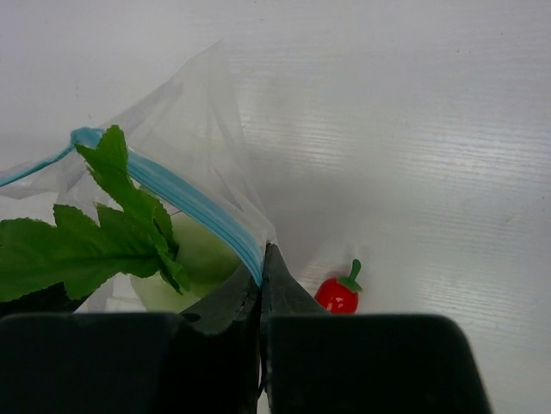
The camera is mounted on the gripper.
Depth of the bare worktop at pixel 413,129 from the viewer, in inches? Close to 9.5 in.
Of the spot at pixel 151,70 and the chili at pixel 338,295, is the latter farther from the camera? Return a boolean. false
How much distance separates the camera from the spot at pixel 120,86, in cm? Its depth is about 30.3 cm.
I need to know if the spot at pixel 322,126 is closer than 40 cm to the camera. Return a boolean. true
